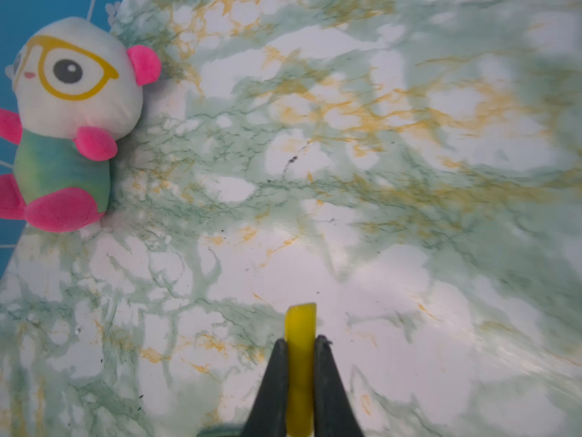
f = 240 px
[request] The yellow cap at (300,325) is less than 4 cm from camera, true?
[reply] No
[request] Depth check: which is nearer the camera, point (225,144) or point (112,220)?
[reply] point (225,144)
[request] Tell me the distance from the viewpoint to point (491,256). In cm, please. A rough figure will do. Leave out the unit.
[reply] 15
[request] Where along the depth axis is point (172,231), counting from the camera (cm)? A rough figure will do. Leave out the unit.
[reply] 24
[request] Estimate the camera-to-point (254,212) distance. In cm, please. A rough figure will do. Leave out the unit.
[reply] 21
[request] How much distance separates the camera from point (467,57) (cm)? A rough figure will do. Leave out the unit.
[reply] 17
